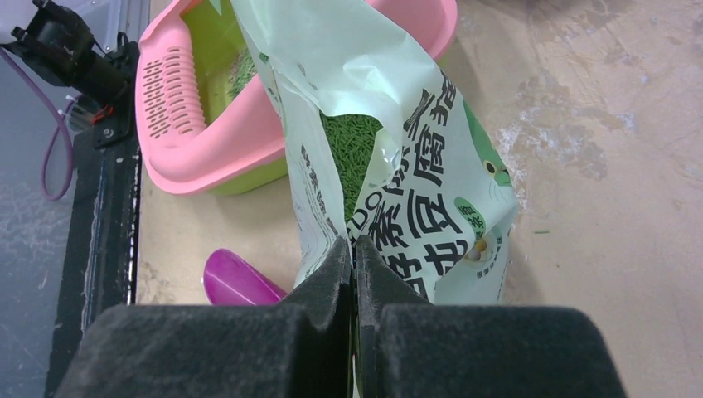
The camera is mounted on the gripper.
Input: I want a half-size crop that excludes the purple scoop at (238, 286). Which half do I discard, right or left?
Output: Left
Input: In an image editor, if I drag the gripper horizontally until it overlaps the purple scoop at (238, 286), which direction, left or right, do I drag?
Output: Left
